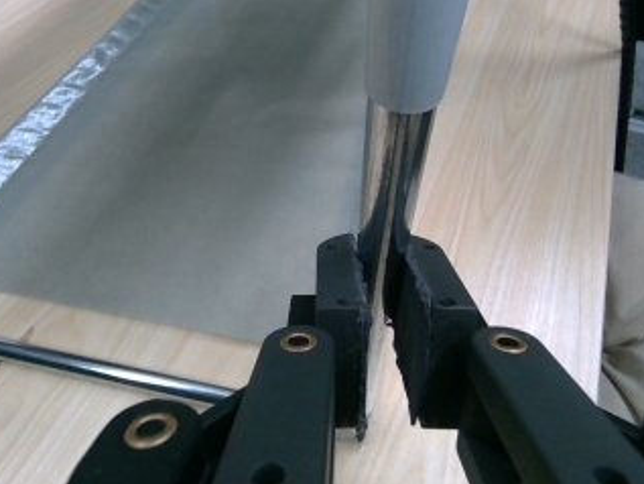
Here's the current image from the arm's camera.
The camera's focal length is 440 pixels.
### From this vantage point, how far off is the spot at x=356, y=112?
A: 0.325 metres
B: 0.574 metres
A: 0.325 metres

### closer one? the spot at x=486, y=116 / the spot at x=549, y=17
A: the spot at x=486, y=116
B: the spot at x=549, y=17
A: the spot at x=486, y=116

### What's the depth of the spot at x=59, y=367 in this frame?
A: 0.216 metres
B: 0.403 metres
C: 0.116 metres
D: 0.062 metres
A: 0.216 metres

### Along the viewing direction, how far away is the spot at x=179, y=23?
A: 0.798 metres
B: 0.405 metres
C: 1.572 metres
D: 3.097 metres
B: 0.405 metres

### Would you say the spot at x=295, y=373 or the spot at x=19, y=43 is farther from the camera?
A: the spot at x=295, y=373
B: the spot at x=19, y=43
B: the spot at x=19, y=43

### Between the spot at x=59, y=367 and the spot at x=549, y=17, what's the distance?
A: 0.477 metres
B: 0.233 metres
A: 0.477 metres

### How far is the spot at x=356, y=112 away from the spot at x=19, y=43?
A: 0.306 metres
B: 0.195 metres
A: 0.306 metres

